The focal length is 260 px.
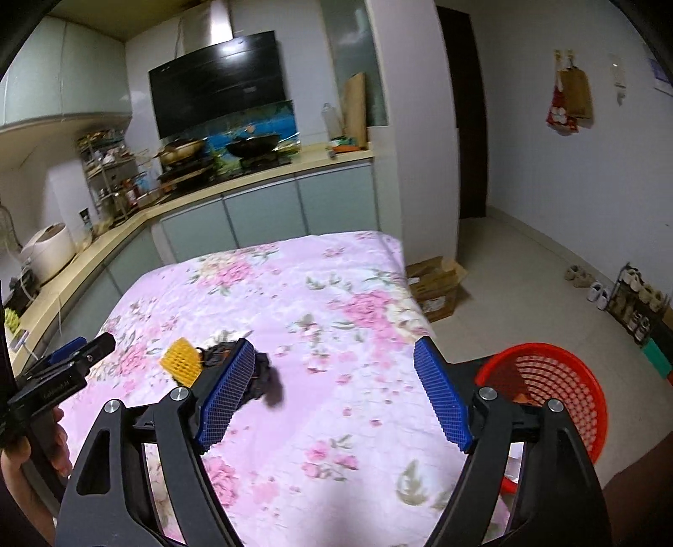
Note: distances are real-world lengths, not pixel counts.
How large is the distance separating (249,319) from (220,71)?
5.112ft

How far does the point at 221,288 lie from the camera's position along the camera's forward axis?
46.9 cm

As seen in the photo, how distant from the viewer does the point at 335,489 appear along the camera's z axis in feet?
0.549

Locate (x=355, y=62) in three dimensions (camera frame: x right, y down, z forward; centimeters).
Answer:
(10.5, -106.0, 95.9)

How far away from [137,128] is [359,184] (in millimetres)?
1553

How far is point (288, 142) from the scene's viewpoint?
1524mm

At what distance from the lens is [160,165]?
52.16 inches

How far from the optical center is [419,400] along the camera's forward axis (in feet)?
0.749

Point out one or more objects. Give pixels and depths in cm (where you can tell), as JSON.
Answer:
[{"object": "cardboard box", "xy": [438, 285], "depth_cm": 110.6}, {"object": "basket", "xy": [560, 379]}, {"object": "floral cloth", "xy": [320, 294], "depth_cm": 40.9}]

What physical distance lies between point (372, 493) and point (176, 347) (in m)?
0.266

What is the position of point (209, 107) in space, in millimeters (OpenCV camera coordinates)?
(-753, -1020, 1183)

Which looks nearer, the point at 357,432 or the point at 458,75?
the point at 357,432

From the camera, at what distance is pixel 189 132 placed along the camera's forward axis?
1.306m

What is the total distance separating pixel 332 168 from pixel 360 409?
44.18 inches

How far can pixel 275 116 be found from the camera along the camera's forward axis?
4.621ft

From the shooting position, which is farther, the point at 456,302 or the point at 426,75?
the point at 456,302

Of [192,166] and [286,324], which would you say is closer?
[286,324]

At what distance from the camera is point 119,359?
12.98 inches
